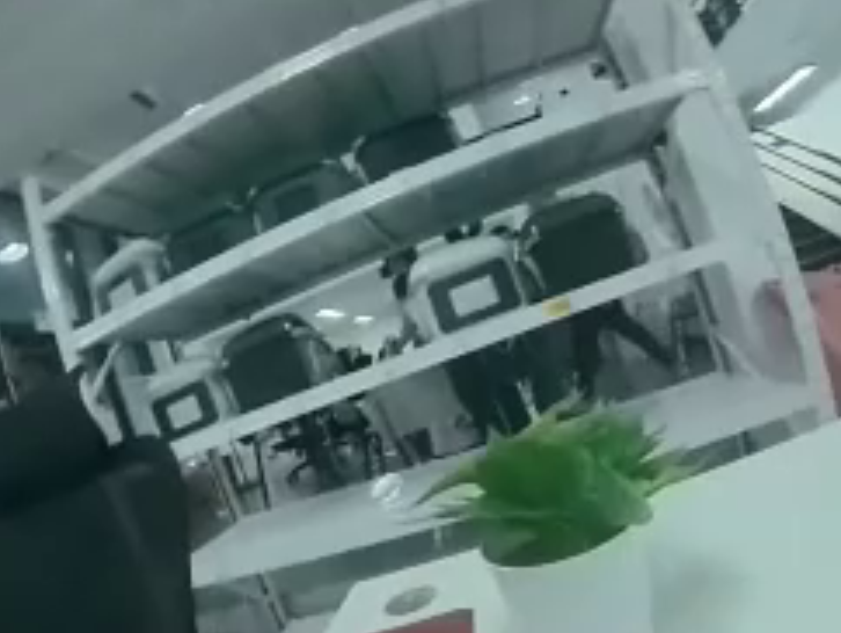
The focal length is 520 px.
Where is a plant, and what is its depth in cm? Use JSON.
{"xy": [564, 485], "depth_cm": 27.9}
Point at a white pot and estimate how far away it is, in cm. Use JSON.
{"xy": [575, 613], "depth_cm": 27.7}
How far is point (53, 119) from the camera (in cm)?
205.0
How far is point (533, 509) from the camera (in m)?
0.287
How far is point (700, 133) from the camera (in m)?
1.476
